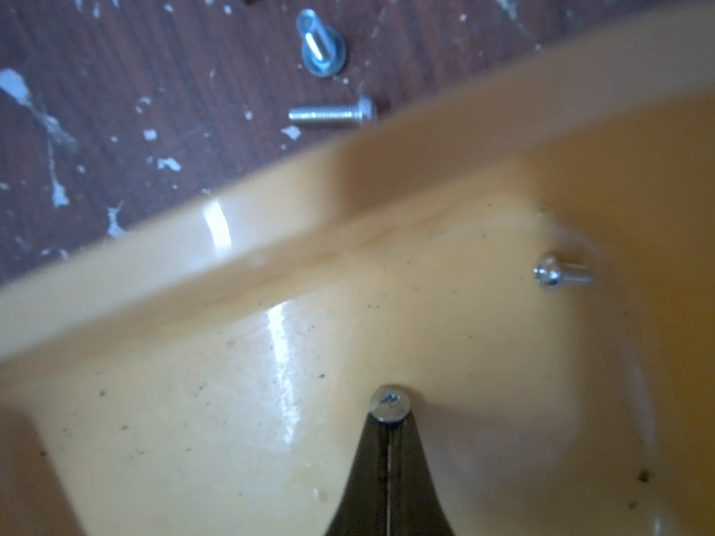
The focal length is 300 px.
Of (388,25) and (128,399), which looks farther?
(128,399)

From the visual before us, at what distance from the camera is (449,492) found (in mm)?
97

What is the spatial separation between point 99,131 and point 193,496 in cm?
11.3

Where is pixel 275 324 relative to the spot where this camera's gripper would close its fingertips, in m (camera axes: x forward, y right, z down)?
(0.000, -0.034, -0.033)

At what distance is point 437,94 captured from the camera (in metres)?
0.08

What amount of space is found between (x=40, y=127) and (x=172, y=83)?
43 millimetres

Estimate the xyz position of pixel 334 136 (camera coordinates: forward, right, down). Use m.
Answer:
(0.085, -0.006, -0.035)

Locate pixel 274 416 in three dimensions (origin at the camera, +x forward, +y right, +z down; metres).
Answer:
(0.101, -0.026, 0.045)

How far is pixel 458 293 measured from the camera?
87 millimetres

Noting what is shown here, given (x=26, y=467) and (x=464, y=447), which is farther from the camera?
(x=26, y=467)

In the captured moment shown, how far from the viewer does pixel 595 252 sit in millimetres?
80

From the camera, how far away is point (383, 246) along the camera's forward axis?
0.09m

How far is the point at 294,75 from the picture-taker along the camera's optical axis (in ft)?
0.28

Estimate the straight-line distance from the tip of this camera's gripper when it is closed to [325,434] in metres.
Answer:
0.02

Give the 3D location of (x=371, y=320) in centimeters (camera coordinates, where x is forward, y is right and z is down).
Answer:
(9.1, 0.5, 1.5)

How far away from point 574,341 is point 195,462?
0.13 meters

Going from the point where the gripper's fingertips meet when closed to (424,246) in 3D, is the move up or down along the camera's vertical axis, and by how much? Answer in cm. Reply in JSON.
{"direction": "up", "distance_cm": 5.5}

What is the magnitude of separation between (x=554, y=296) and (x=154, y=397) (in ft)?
0.42

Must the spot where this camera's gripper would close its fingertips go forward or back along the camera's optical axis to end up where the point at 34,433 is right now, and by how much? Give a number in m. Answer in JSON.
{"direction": "forward", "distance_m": 0.018}

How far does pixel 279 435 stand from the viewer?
0.10 m

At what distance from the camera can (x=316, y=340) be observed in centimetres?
9.5

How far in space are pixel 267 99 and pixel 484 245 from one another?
0.237 feet

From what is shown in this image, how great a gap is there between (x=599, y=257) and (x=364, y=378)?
76 millimetres

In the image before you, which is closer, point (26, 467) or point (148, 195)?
point (148, 195)

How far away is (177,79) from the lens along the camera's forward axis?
0.291 feet
